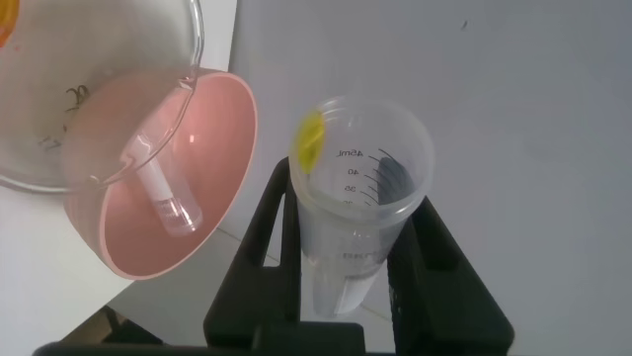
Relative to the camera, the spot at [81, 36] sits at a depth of 18.2cm.
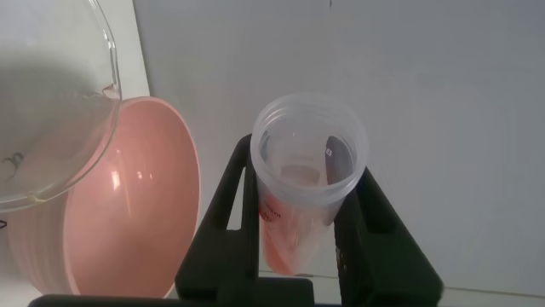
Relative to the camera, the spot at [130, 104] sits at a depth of 16.9cm.
